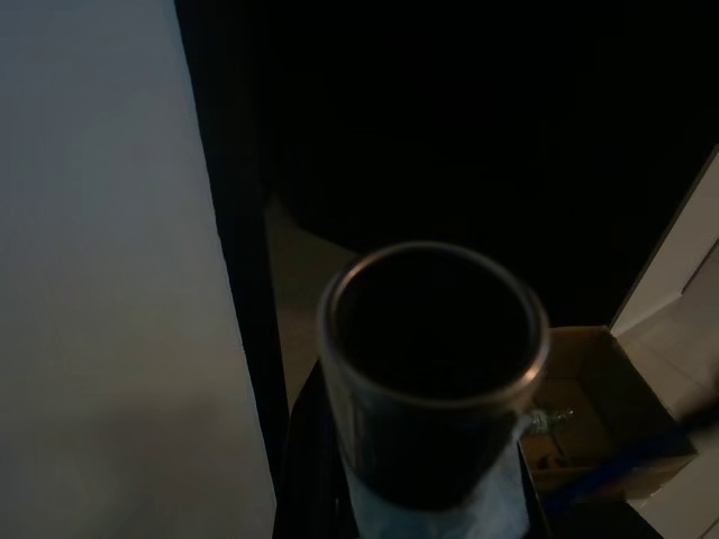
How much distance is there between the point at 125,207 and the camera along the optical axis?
0.946 feet

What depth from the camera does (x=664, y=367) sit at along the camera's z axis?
105.7 cm

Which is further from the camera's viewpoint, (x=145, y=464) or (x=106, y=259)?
(x=145, y=464)

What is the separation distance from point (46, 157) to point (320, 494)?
0.859 ft

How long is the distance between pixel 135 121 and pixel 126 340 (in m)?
0.172

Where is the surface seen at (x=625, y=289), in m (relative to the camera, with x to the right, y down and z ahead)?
(0.556, 0.037, 0.922)

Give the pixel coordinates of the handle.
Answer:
[431, 371]

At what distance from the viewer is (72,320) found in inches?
12.22

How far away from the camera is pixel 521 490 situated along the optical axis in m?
0.071

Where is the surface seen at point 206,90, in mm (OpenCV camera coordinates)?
(-93, -112, 275)

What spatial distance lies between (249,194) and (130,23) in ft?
0.434

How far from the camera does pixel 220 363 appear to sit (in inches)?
16.66

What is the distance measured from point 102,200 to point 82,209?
1.3cm

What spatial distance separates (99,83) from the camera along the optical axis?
0.785 ft

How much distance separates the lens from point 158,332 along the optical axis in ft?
1.181

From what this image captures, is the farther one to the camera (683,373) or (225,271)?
(683,373)

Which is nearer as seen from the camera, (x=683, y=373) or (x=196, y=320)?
(x=196, y=320)

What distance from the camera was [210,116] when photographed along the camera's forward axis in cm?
28.7
